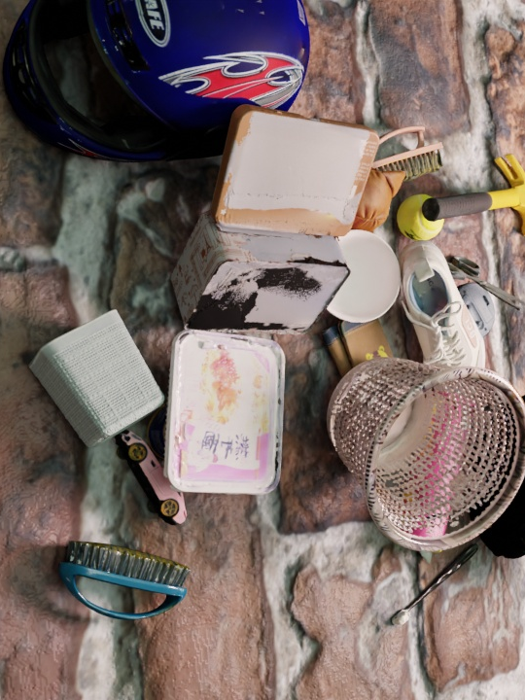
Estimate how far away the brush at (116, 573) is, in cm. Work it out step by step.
Edges: (59, 564), (185, 595)
Real size across the view: about 13.9 cm
Size in the image = sqrt((185 - 59)^2 + (595 - 564)^2) = 130 px
Focal length: about 890 px
Distance from the camera = focal length * real size / size in the image = 890 * 13.9 / 130 = 95.2 cm
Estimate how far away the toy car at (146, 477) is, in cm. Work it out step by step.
Edges: (120, 432), (180, 524)
Real size across the view: about 12.1 cm
Size in the image = sqrt((180 - 120)^2 + (524 - 432)^2) = 110 px
Distance from the camera = focal length * real size / size in the image = 890 * 12.1 / 110 = 97.9 cm
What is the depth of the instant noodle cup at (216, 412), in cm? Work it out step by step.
Edges: (223, 332), (223, 493)
Real size across the view: about 17.8 cm
Size in the image = 493 - 332 = 161 px
Distance from the camera = focal length * real size / size in the image = 890 * 17.8 / 161 = 98.4 cm
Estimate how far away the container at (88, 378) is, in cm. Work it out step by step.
Edges: (68, 331), (123, 430)
Real size across the view: about 11.9 cm
Size in the image = sqrt((123 - 68)^2 + (430 - 331)^2) = 113 px
Distance from the camera = focal length * real size / size in the image = 890 * 11.9 / 113 = 93.7 cm
